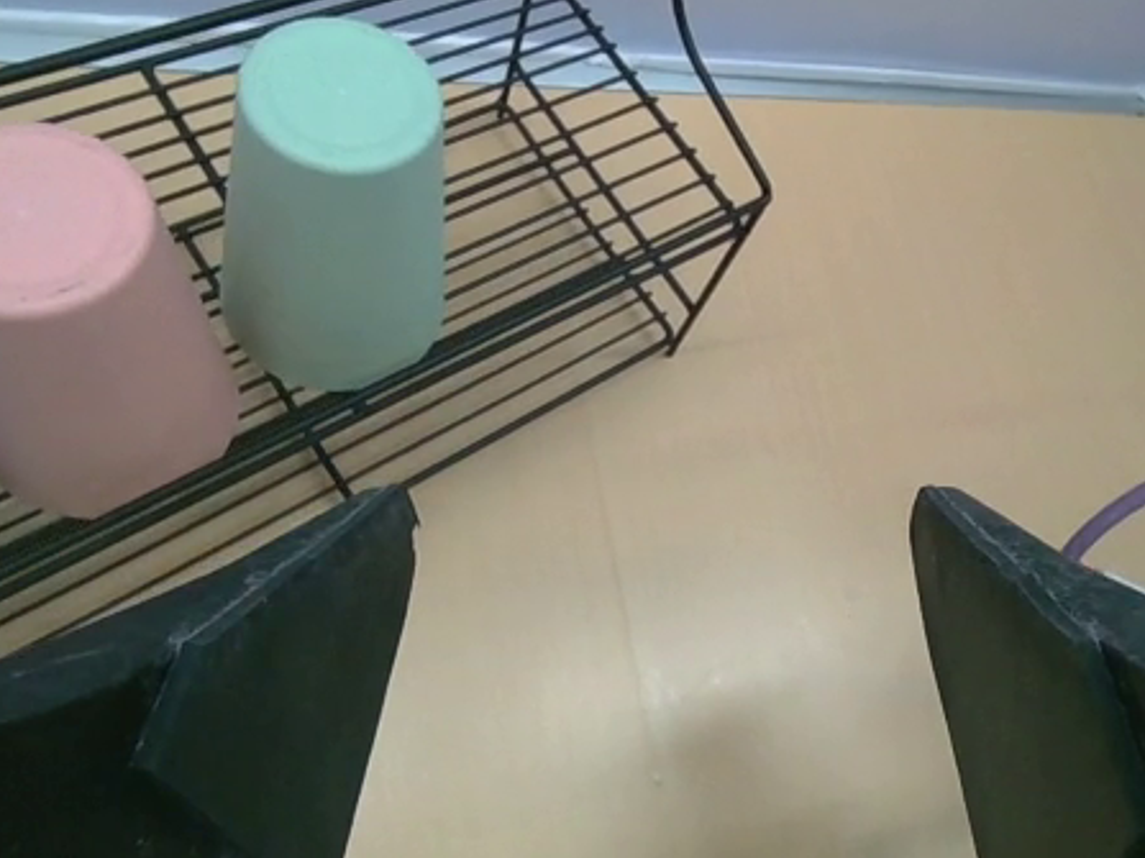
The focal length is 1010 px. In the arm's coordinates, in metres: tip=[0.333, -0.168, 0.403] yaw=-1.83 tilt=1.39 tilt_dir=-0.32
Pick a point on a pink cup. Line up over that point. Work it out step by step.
Pink cup: pixel (60, 311)
Going straight down, the gripper lands at: (425, 795)
Error right in the image ≈ -0.124 m
Error up in the image ≈ 0.081 m
Image right, in the arm's axes = (cos(yaw), sin(yaw)) = (cos(-1.83), sin(-1.83)) = (-0.256, -0.967)
Image up, in the arm's axes = (-sin(yaw), cos(yaw)) = (0.967, -0.256)
Move = error right · image right + error up · image up = -0.124 · (-0.256, -0.967) + 0.081 · (0.967, -0.256) = (0.110, 0.099) m
Goal = tip + move = (0.333, -0.168) + (0.110, 0.099) = (0.443, -0.069) m
Length of the move = √(0.110² + 0.099²) = 0.148 m
Lined up before the move (within 0.02 m)? 0.148 ≥ 0.02, so no
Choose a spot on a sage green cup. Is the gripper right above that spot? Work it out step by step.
Sage green cup: pixel (331, 252)
Going straight down, the gripper lands at: (425, 795)
Error right in the image ≈ -0.067 m
Error up in the image ≈ 0.137 m
Image right, in the arm's axes = (cos(yaw), sin(yaw)) = (cos(-1.83), sin(-1.83)) = (-0.256, -0.967)
Image up, in the arm's axes = (-sin(yaw), cos(yaw)) = (0.967, -0.256)
Move = error right · image right + error up · image up = -0.067 · (-0.256, -0.967) + 0.137 · (0.967, -0.256) = (0.150, 0.030) m
Goal = tip + move = (0.333, -0.168) + (0.150, 0.030) = (0.483, -0.138) m
Length of the move = √(0.150² + 0.030²) = 0.153 m
Lined up (within 0.02 m)? 0.153 ≥ 0.02, so no
